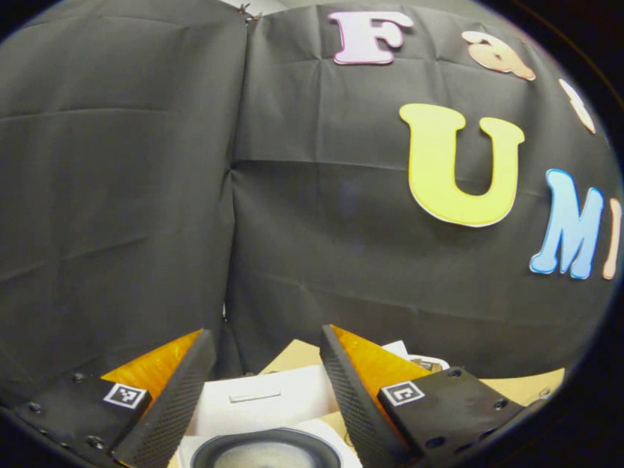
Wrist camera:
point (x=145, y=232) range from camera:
0.524 meters
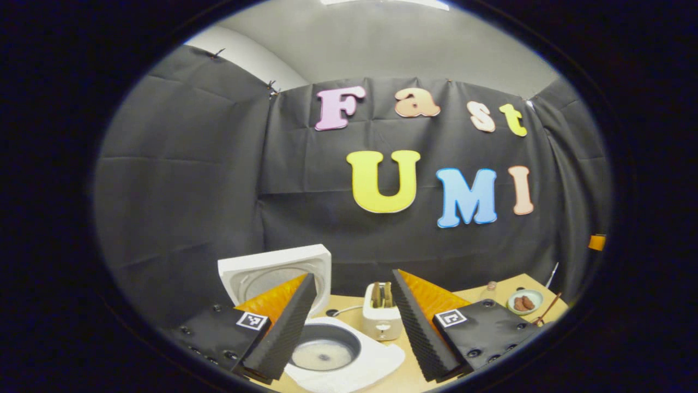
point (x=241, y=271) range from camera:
0.238 meters
